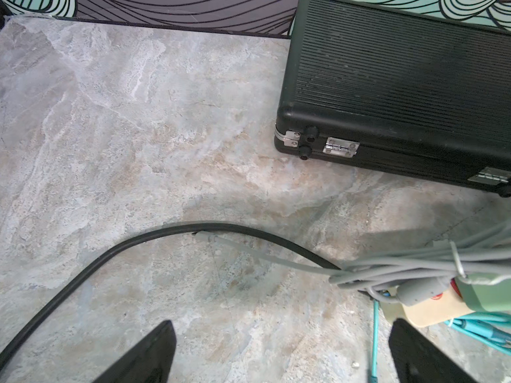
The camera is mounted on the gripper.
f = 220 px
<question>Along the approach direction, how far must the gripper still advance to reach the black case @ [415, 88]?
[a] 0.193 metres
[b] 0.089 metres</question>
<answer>a</answer>
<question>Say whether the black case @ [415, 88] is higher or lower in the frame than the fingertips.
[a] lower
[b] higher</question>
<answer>b</answer>
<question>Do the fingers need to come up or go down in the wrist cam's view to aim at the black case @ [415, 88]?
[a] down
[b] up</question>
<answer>b</answer>
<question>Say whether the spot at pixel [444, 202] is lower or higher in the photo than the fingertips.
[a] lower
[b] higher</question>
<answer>b</answer>
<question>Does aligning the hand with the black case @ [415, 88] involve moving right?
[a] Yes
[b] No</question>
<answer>a</answer>
